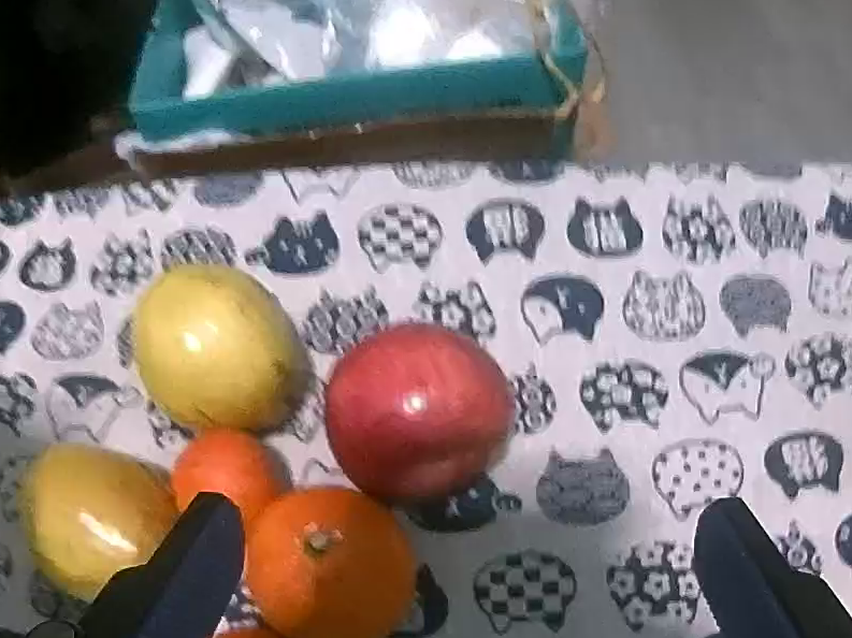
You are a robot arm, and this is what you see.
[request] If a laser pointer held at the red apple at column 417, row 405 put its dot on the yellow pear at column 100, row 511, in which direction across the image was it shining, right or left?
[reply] Left.
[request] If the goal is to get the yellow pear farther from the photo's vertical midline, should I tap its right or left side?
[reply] Right.
